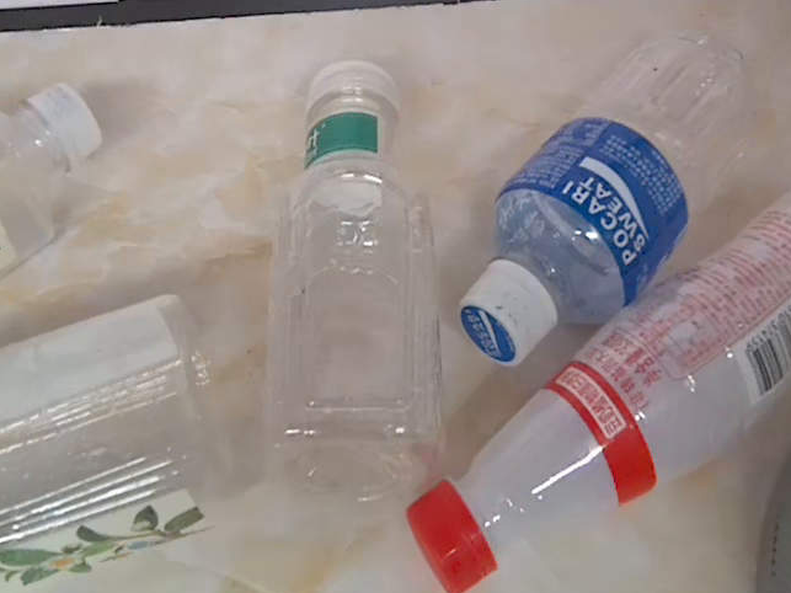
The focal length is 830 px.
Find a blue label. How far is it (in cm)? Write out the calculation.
Location: (593, 167)
Opposite edges: (547, 141), (671, 251)
Size in the image = sqrt((671 - 547)^2 + (251 - 141)^2) = 166 px
True size ≈ 6.0 cm
Depth = focal length * true size / size in the image = 830 * 6.0 / 166 = 30.0 cm
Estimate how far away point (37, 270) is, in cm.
33.7
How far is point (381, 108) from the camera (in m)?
0.34
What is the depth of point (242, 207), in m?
0.36
